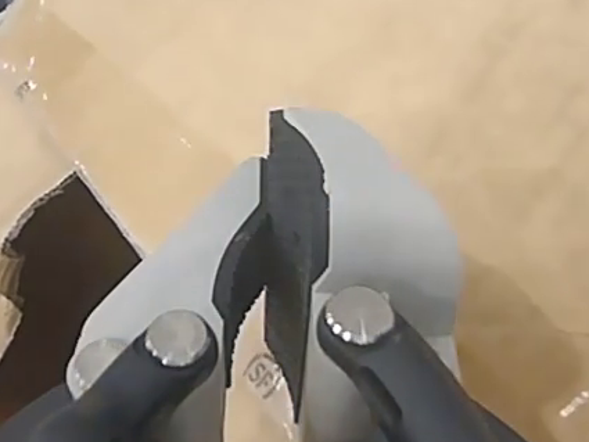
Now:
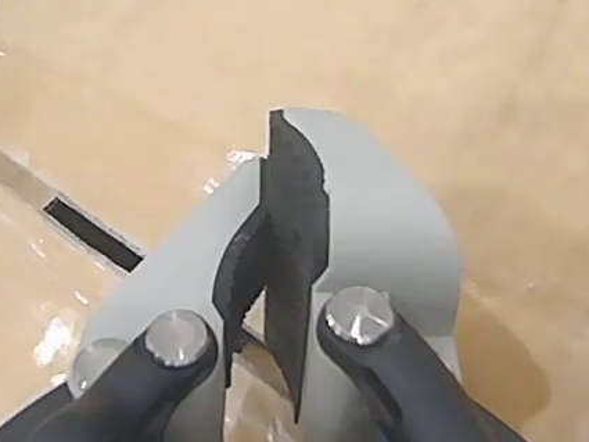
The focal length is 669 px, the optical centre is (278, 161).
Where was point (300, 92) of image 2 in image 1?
[304, 87]
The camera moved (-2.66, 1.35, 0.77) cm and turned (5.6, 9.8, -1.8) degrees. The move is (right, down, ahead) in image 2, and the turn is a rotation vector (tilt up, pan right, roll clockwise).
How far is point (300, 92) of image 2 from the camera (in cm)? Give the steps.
In image 1: (304, 87)
Lens distortion: small
With the camera's turn undone = (304, 87) rotated by (-5.6, -9.8, 1.8) degrees = (190, 152)
Parallax in x = 190 - 300 = -110 px
Pixels from centre = 190 - 278 = -88 px
Depth = (focal length × move right - pixels from centre × move ahead) / parallax = (669 × (-2.66) - (-88) × 0.77) / (-110) = (-1779.54 - (-67.76)) / (-110) = -1711.78 / (-110) = 15.6 cm
